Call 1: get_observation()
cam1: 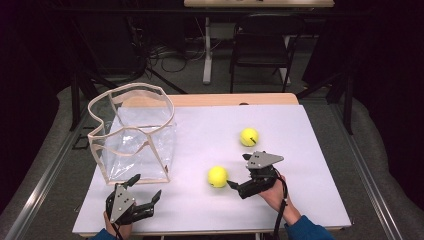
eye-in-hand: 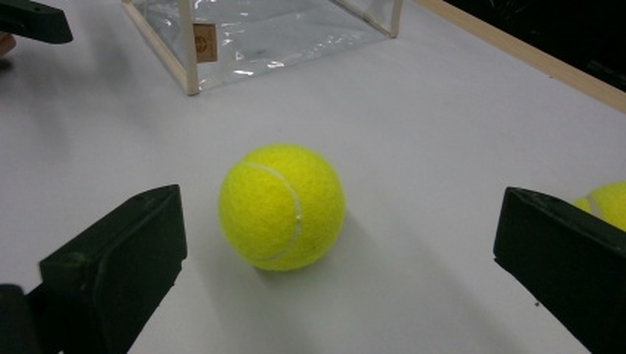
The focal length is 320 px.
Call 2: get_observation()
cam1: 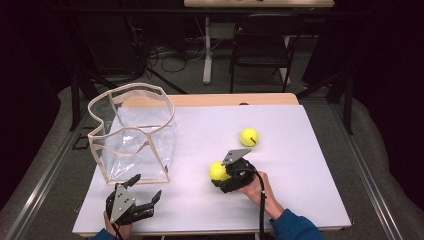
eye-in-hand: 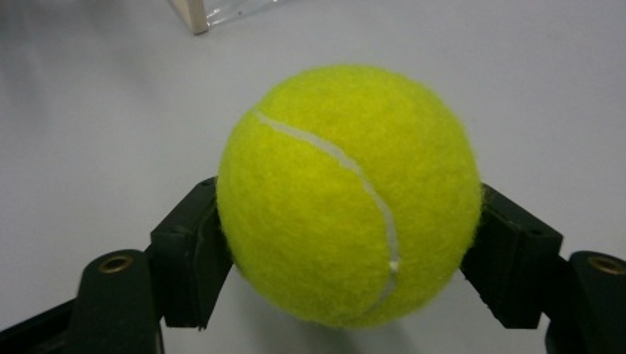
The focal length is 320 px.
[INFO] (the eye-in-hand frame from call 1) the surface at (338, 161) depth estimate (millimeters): 241
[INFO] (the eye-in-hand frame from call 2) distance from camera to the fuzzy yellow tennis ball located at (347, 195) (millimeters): 58
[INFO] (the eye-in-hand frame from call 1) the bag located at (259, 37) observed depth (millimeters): 355
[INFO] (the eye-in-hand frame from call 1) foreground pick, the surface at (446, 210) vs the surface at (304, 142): surface at (446, 210)
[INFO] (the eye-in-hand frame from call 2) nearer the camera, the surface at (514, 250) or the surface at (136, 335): surface at (136, 335)
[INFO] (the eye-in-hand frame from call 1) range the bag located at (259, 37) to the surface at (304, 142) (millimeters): 172
